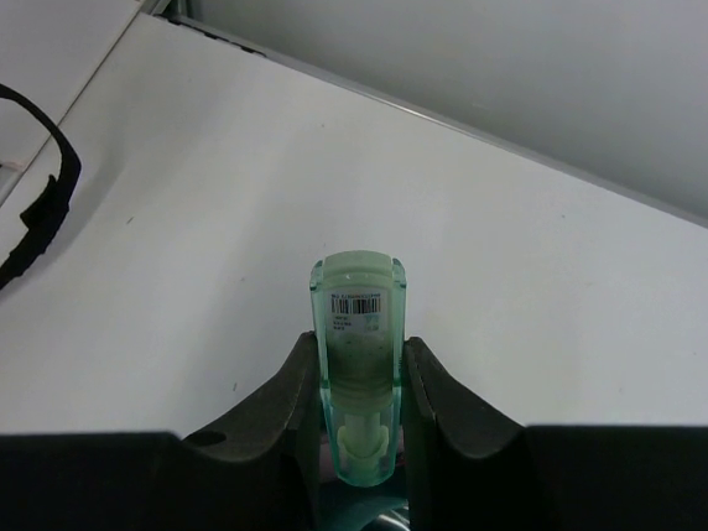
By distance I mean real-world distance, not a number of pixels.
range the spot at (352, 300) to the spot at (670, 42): 40.0 centimetres.
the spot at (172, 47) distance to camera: 35.9 centimetres.
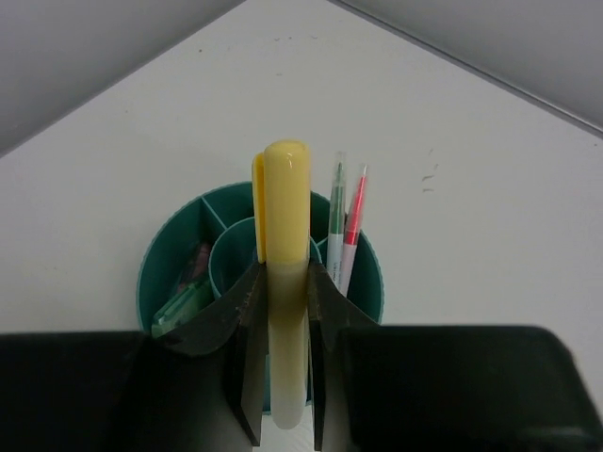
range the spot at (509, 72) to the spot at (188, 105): 48.4 centimetres.
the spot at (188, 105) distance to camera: 42.2 centimetres.
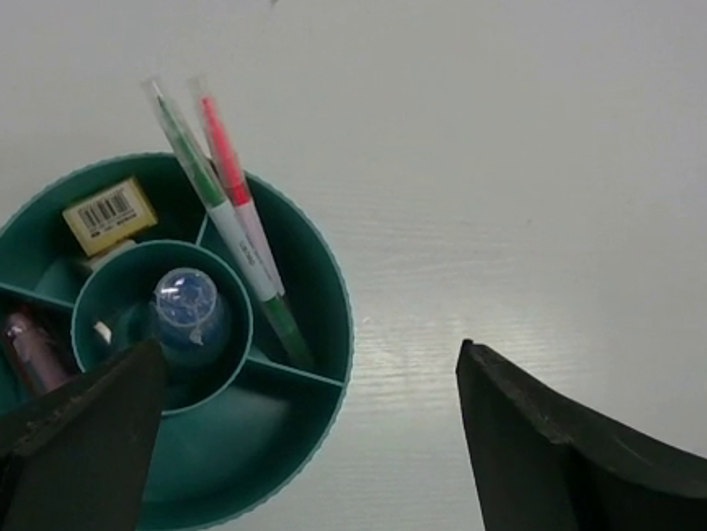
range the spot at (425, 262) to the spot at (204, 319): 20.5 centimetres.
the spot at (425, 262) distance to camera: 38.0 centimetres.
